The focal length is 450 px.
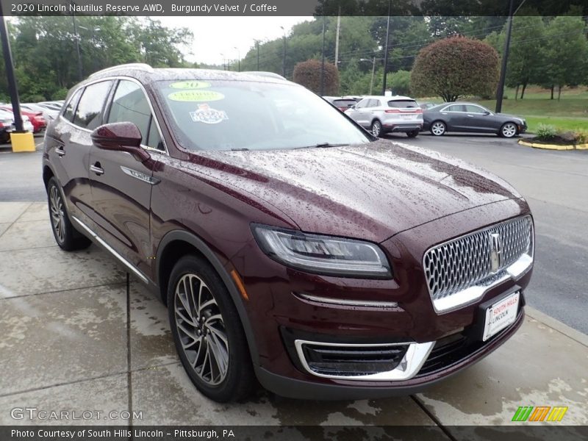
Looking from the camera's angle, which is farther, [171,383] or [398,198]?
[171,383]

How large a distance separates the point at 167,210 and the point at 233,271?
0.67 m

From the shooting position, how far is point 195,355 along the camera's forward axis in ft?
8.13

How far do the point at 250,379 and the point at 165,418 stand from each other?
0.51m

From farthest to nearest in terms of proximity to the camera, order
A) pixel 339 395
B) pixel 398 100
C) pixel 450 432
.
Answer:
pixel 398 100 > pixel 450 432 > pixel 339 395

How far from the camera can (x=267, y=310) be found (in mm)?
1855

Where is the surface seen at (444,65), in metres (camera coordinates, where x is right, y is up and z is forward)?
(8.92, 9.23, 26.89)

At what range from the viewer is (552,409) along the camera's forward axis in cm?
241

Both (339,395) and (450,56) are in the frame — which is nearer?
(339,395)

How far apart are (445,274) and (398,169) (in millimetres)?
815

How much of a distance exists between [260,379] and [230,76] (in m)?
2.36

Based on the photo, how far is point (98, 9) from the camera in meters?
48.0

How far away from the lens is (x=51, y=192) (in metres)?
4.64

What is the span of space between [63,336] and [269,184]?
1.90 metres

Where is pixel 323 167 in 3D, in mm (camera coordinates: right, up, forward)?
(159, 291, 2475)

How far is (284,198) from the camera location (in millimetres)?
1992

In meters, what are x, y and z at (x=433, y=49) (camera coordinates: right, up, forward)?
(8.36, 10.26, 27.20)

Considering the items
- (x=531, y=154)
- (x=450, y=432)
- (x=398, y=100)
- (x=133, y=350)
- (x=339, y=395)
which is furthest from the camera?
(x=398, y=100)

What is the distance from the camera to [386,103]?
1723 centimetres

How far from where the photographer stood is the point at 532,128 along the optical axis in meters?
21.6

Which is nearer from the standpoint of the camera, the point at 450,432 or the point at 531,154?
the point at 450,432

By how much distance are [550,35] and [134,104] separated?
5609cm

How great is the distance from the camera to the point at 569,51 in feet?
154
